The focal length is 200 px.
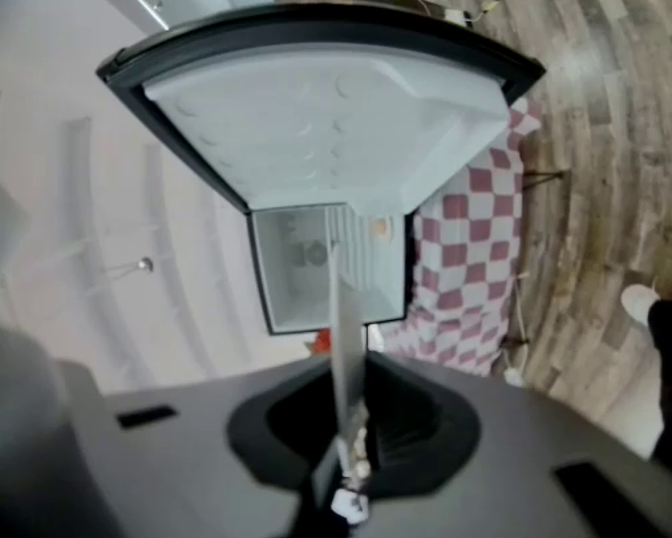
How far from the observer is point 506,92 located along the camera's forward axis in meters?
0.123

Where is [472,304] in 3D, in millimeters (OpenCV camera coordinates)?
(401, 113, 514)

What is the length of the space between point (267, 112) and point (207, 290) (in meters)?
4.227

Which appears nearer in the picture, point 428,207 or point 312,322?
point 428,207

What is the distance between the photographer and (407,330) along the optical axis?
27.90 inches

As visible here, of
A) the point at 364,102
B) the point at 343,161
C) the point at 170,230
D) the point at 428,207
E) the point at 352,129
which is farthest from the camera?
the point at 170,230

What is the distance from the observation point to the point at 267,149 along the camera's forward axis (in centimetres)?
25.7

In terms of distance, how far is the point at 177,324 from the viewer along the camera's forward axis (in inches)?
113.94

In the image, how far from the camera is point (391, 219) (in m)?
0.589

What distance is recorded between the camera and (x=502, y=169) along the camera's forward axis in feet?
1.337

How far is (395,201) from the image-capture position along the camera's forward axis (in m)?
0.424

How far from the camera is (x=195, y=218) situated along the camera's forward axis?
10.938 feet

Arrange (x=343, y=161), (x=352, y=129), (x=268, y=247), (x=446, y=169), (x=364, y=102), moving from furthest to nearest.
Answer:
(x=268, y=247) → (x=343, y=161) → (x=446, y=169) → (x=352, y=129) → (x=364, y=102)

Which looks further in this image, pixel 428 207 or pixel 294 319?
pixel 294 319

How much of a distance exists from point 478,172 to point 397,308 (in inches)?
18.68

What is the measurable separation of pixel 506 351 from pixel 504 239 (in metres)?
0.919

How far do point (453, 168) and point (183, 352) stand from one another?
13.758 ft

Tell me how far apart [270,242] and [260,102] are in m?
0.468

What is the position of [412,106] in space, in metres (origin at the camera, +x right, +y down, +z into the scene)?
(0.085, -0.187, 0.179)

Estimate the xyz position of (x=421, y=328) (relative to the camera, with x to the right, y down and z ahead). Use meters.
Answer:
(0.267, 0.193, 0.587)

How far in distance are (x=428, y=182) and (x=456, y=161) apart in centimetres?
8.5

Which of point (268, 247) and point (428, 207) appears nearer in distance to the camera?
point (428, 207)

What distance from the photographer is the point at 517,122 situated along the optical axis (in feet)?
1.097
